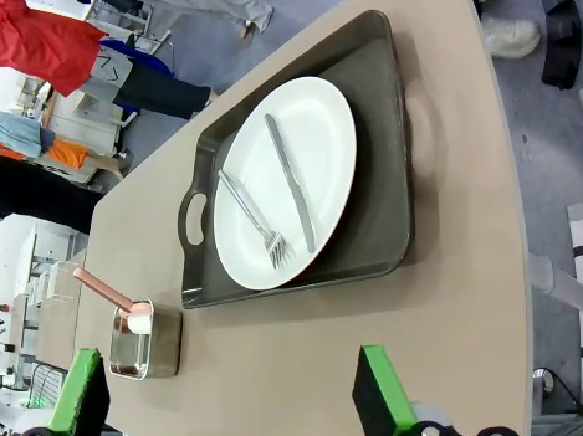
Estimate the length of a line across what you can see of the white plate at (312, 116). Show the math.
True size ≈ 25.3 cm
Opposite edges: (253, 288), (316, 79)
Apparent size = √((316 - 253)² + (288 - 79)²) = 218 px
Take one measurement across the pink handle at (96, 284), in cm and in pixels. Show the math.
True size ≈ 11.0 cm
Opposite edges: (74, 270), (131, 308)
Apparent size = √((131 - 74)² + (308 - 270)²) = 69 px
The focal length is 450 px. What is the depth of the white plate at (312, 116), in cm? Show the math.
Distance from the camera = focal length × true size / apparent size = 450 × 25.3 / 218 = 52.2 cm
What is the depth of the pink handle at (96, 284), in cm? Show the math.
Distance from the camera = focal length × true size / apparent size = 450 × 11.0 / 69 = 71.7 cm
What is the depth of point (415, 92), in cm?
39.9
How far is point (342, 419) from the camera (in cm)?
38.8
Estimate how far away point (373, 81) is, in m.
0.442
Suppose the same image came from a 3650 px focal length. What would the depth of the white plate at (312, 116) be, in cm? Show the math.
Distance from the camera = focal length × true size / apparent size = 3650 × 25.3 / 218 = 423.6 cm
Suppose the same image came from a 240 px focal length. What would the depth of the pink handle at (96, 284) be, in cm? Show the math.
Distance from the camera = focal length × true size / apparent size = 240 × 11.0 / 69 = 38.3 cm
